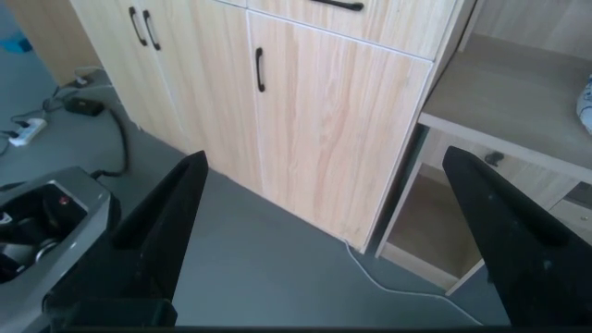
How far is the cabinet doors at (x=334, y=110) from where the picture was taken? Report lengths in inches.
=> 27.5
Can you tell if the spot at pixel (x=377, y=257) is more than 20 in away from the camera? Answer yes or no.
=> yes
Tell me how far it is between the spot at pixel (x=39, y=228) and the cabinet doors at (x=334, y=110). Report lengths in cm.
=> 108.8
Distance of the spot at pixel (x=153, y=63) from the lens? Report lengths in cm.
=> 97.4
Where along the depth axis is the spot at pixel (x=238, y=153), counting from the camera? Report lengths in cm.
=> 103.7
